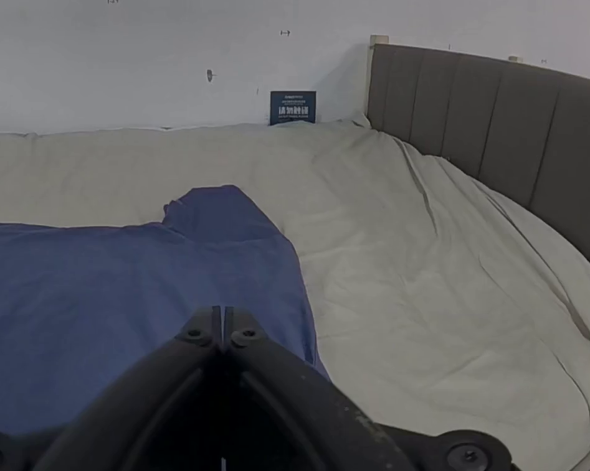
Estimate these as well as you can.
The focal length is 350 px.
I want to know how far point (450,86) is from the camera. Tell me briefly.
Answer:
Depth: 771 millimetres.
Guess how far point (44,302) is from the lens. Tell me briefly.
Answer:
The camera is 375 millimetres from point (44,302).
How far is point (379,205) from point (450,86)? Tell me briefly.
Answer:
376 millimetres
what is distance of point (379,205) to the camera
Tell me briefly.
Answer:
Approximately 689 millimetres.
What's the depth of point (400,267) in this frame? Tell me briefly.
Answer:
It's 531 millimetres away.
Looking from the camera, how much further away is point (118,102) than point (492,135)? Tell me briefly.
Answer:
408 millimetres farther.
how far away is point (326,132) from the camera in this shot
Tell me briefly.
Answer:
Around 1123 millimetres.
